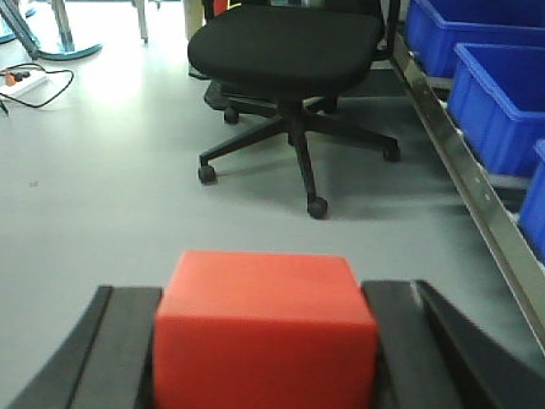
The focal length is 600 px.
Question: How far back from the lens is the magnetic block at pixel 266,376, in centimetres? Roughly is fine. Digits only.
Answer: 9

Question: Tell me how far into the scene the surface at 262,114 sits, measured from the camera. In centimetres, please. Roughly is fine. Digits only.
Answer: 206

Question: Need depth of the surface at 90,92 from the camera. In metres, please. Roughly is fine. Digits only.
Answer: 2.30

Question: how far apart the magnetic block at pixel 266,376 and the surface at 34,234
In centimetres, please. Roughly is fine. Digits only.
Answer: 166

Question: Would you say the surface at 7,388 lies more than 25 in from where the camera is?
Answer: yep

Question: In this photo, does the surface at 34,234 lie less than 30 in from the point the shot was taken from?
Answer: nope

